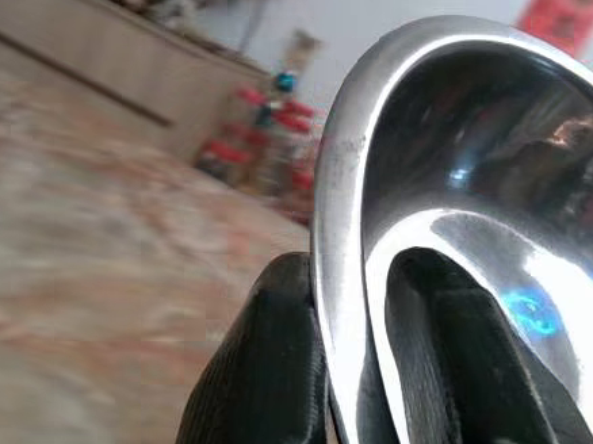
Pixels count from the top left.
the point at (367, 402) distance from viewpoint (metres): 0.069
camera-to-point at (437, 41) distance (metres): 0.118
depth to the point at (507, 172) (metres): 0.163
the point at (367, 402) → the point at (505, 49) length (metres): 0.101
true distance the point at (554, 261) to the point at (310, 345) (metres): 0.136
